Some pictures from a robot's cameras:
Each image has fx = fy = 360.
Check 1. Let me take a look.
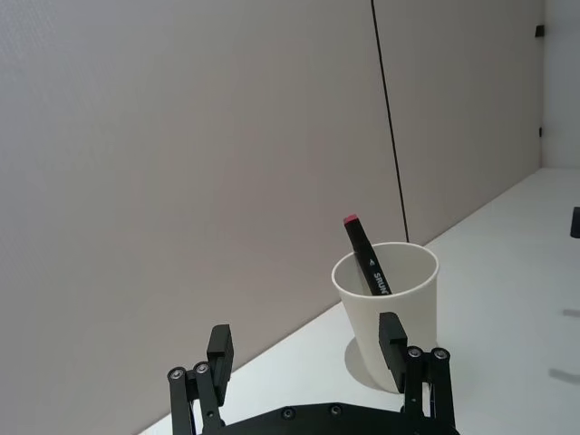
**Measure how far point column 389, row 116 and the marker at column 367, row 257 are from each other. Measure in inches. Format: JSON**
{"result_in": 9.1}

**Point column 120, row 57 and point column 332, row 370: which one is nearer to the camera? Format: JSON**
{"result": "point column 120, row 57"}

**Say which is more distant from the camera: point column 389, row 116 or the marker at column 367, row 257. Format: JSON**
{"result": "point column 389, row 116"}

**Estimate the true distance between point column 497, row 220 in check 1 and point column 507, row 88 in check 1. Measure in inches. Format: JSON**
{"result_in": 9.2}

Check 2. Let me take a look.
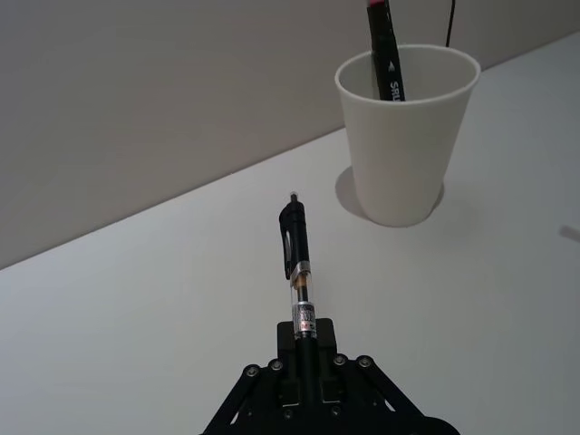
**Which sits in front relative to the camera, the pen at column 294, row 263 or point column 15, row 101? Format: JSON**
{"result": "pen at column 294, row 263"}

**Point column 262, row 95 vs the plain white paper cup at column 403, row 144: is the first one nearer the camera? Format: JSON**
{"result": false}

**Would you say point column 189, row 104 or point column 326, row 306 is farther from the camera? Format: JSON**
{"result": "point column 189, row 104"}

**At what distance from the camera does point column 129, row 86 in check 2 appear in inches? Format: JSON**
{"result_in": 11.2}

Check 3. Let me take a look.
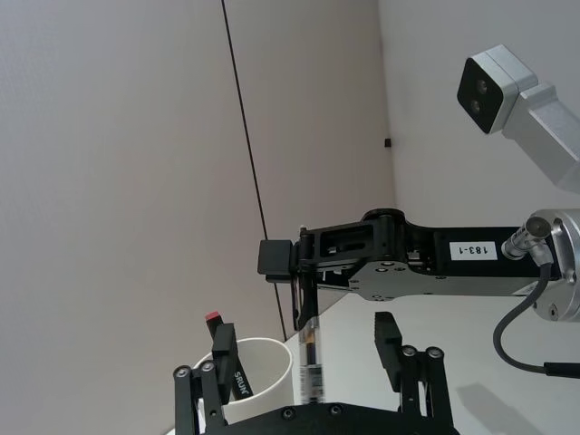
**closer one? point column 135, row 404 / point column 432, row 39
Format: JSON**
{"result": "point column 135, row 404"}

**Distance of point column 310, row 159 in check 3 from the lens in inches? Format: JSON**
{"result_in": 23.0}

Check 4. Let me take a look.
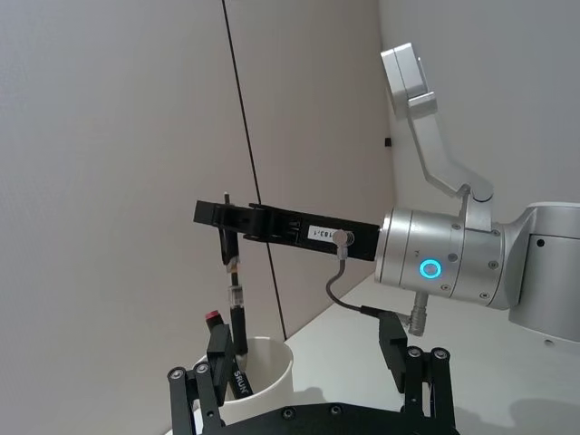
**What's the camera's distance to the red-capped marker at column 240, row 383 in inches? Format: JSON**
{"result_in": 12.2}

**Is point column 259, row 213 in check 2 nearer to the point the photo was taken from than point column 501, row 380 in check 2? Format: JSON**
{"result": false}

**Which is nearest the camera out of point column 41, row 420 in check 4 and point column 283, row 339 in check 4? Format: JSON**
{"result": "point column 41, row 420 in check 4"}

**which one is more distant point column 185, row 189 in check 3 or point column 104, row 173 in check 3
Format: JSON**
{"result": "point column 185, row 189 in check 3"}

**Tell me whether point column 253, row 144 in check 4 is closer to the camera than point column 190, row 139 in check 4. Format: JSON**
{"result": false}

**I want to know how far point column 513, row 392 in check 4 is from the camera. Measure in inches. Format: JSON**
{"result_in": 16.0}

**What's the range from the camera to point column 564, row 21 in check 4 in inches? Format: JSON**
{"result_in": 20.8}

